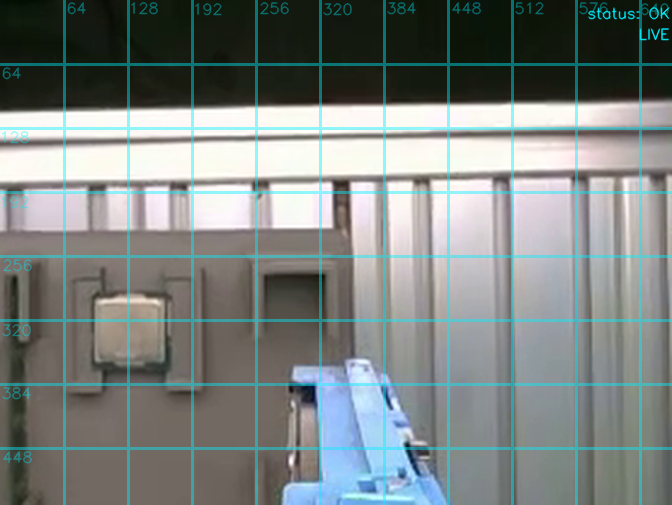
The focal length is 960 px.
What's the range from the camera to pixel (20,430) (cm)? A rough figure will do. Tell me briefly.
45 centimeters from the camera.
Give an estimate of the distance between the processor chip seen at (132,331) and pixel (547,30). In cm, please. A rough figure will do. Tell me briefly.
About 101 centimeters, straight-line.
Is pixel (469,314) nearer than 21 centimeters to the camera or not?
No.
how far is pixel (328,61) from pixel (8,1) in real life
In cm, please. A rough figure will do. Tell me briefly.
Close to 44 centimeters.
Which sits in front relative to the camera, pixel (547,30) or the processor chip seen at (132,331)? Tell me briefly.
The closer one is the processor chip seen at (132,331).
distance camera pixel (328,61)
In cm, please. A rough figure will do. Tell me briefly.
Depth: 129 centimeters.
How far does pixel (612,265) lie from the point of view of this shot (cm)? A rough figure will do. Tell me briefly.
I'd say 48 centimeters.
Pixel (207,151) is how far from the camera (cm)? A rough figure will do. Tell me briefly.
Around 47 centimeters.
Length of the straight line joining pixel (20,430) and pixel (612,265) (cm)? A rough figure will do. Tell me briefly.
30 centimeters or so.
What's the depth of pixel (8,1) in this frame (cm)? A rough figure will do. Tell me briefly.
The camera is 126 centimeters from pixel (8,1).
